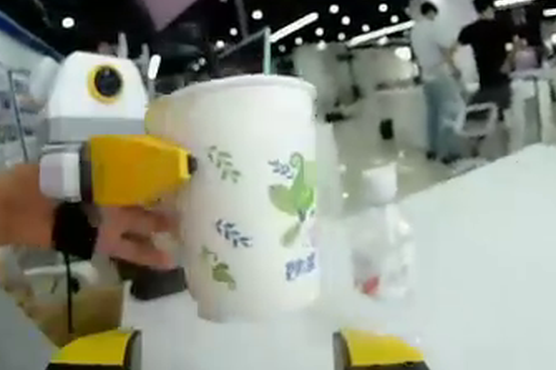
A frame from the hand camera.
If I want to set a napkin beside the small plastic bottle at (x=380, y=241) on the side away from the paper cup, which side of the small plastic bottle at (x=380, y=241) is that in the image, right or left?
right
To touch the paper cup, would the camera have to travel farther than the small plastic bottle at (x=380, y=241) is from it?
no
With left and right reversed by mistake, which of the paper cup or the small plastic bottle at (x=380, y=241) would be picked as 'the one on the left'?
the small plastic bottle
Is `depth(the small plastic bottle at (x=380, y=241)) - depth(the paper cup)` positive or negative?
positive
